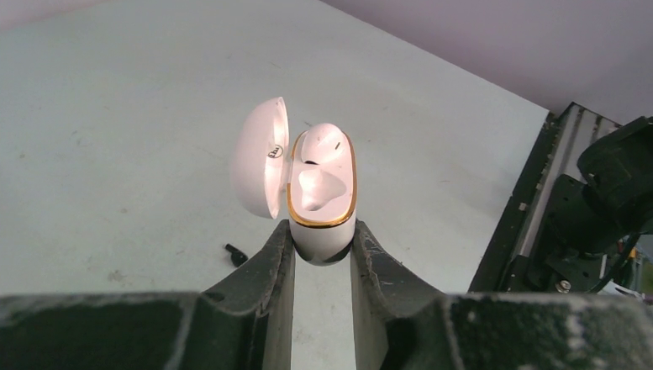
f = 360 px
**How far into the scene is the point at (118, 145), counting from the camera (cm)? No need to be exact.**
approximately 41 centimetres

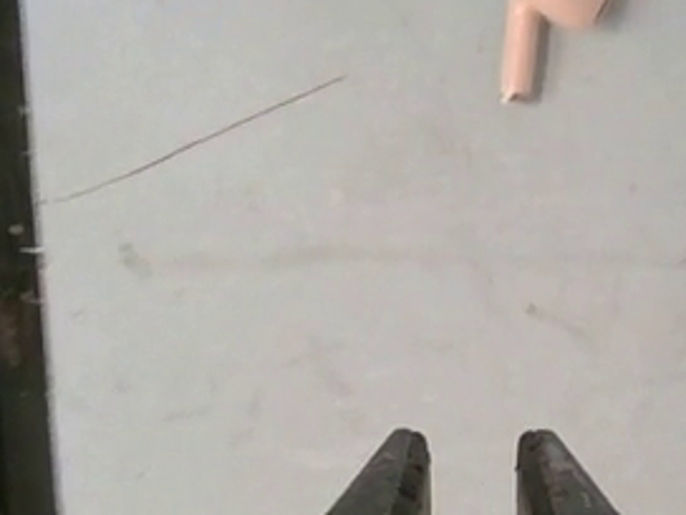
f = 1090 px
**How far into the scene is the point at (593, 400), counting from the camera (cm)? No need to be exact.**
approximately 21 centimetres

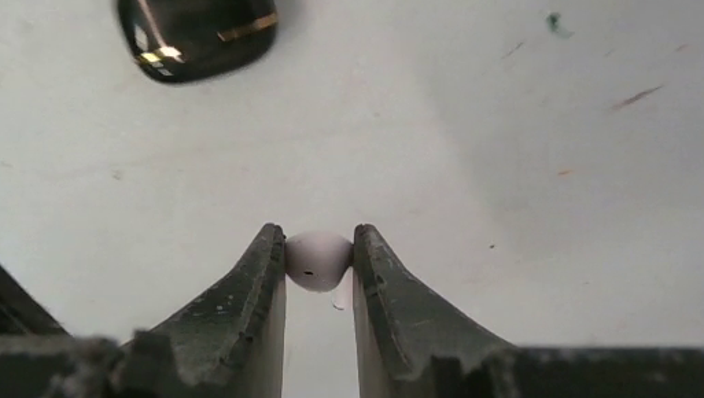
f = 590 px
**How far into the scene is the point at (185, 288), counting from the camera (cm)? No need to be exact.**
approximately 27 centimetres

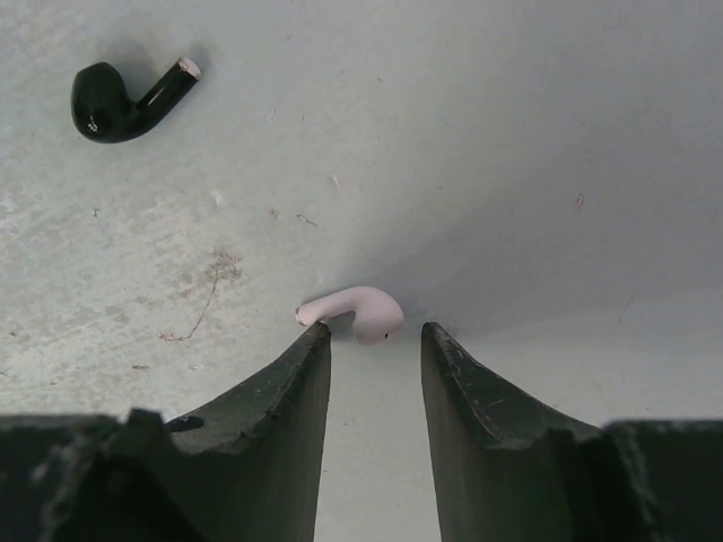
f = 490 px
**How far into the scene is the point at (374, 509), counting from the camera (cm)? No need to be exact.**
approximately 19 centimetres

